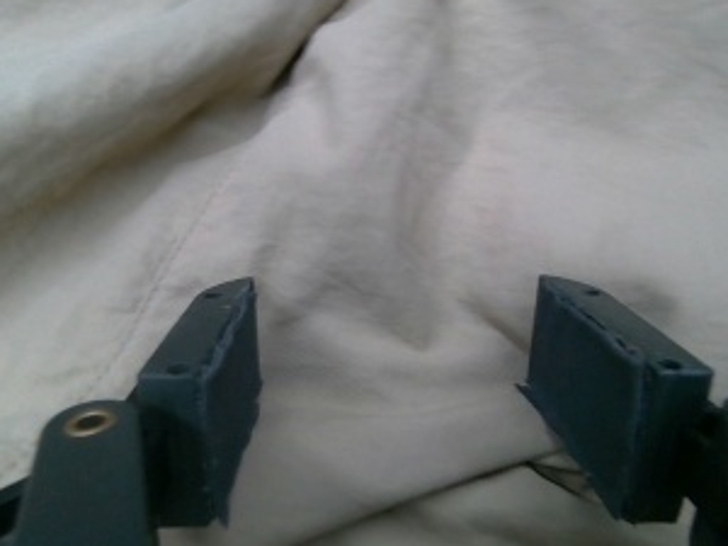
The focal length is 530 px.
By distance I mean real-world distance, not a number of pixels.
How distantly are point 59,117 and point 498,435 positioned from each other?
13.1cm

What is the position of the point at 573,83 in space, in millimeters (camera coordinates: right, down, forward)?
(64, -58, 163)

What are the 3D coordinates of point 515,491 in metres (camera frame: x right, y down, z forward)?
(0.028, 0.041, 0.098)

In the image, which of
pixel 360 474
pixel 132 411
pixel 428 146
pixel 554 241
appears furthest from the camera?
pixel 428 146

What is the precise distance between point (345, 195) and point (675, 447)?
3.33 inches

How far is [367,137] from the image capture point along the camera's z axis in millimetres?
137

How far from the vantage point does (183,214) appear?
13.8 cm

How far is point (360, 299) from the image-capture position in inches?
4.78

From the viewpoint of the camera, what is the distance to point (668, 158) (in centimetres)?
14.4

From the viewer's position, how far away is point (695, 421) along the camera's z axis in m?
0.07

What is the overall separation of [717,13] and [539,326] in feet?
0.44

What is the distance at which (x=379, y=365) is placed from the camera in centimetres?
11.4

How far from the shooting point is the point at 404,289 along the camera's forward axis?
124 mm

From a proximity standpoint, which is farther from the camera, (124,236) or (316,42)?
(316,42)

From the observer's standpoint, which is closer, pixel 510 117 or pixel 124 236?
pixel 124 236

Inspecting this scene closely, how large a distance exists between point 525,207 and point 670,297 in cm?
3.9

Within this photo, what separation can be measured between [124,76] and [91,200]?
0.04 metres

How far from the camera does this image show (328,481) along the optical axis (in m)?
0.10

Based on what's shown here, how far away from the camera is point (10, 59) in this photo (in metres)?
0.16

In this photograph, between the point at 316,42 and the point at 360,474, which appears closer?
the point at 360,474

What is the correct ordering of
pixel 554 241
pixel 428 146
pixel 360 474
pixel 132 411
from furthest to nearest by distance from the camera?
1. pixel 428 146
2. pixel 554 241
3. pixel 360 474
4. pixel 132 411

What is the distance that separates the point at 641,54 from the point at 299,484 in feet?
0.52

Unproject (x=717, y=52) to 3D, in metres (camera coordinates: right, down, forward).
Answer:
(0.106, -0.066, 0.161)
